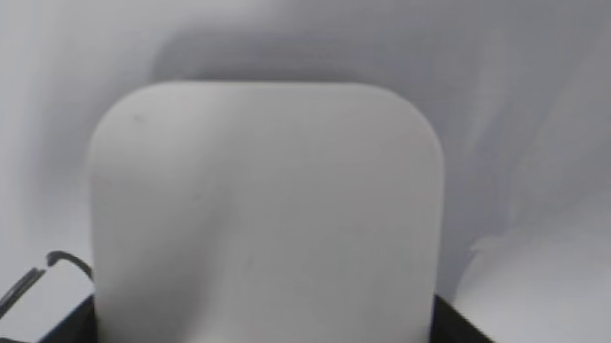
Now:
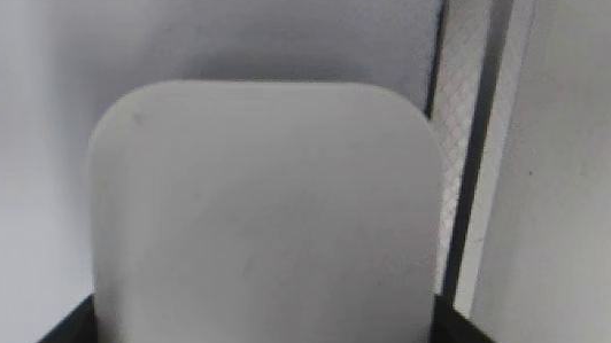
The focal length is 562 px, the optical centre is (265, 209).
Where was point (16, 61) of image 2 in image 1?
out of view
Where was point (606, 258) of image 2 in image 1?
out of view
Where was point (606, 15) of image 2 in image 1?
out of view
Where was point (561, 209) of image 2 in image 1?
out of view
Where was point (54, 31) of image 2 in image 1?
out of view
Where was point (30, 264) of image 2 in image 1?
out of view
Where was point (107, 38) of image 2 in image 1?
out of view
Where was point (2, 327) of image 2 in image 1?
out of view
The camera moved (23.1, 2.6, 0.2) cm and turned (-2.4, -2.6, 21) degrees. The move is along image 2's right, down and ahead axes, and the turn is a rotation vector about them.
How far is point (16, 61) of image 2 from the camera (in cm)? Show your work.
Match in image 1: out of view, so can't triangulate
Depth ≈ 13.1 cm
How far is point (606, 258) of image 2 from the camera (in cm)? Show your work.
Match in image 1: out of view, so can't triangulate
Depth ≈ 15.4 cm
